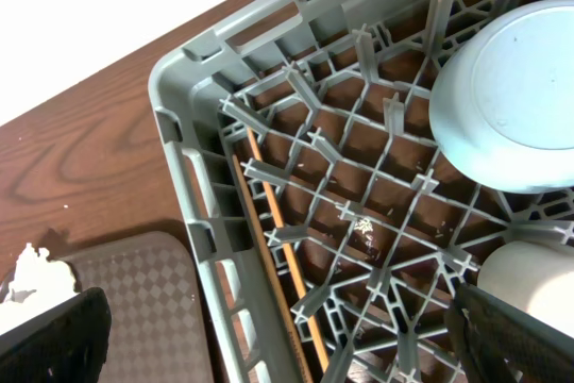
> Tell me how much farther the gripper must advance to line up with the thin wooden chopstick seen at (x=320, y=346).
13.6 centimeters.
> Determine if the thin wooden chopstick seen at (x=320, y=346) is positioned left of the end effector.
No.
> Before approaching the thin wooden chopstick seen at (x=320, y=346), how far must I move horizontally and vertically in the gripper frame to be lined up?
Right 3.9 centimeters, down 16.7 centimeters.
